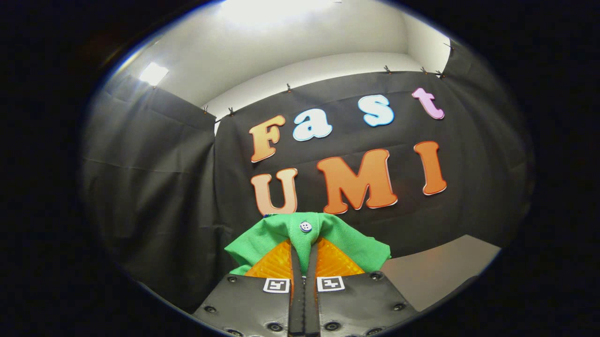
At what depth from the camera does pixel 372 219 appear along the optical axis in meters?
0.678

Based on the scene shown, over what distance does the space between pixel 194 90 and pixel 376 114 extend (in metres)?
3.527

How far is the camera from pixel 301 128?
3.208ft

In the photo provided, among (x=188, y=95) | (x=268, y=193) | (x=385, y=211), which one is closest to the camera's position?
(x=385, y=211)

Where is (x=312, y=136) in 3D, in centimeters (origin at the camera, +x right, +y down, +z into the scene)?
(5.4, -27.0, 92.8)

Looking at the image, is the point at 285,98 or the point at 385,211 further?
the point at 285,98

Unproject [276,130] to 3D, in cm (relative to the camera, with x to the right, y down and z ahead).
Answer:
(-19.6, -36.0, 104.7)

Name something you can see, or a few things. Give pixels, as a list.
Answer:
- small pale round button [306,226]
- bright green woven cloth garment [344,238]
- black cloth wall [154,187]

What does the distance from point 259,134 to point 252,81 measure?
2.289 m

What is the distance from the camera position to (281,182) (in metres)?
0.888

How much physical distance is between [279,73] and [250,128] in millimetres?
2049

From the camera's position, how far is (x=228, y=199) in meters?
0.950

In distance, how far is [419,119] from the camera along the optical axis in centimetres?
71.0

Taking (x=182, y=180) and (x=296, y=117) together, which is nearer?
(x=182, y=180)

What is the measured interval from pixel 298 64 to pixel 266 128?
2.302 m

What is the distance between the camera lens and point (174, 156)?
73.1 centimetres

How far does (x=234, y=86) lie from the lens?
8.260 feet

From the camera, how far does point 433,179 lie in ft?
1.991
